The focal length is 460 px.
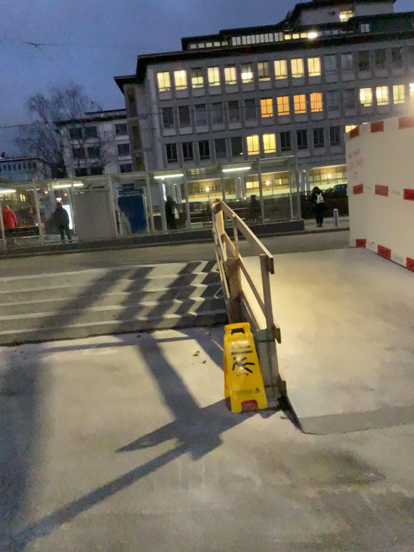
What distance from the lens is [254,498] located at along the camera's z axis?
236 cm

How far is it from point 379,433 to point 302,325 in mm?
2020

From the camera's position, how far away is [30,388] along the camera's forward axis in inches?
173

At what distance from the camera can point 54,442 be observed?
3.16m

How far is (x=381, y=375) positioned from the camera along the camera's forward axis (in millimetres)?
3580

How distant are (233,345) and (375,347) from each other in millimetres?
1413

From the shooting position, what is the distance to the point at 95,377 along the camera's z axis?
4586mm

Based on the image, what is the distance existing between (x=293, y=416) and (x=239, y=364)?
56 centimetres

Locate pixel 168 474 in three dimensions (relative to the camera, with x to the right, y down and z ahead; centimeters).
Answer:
(-22, 118, 264)

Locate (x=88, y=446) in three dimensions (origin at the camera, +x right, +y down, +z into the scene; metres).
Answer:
(-0.79, 1.18, 3.06)

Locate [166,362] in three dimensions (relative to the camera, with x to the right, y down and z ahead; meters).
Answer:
(-0.43, 1.00, 4.93)

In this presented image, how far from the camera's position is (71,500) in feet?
8.11

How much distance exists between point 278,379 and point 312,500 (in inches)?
46.4

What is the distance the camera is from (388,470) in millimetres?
2490

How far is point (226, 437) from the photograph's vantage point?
3021 mm

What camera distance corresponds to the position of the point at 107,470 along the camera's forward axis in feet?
8.99
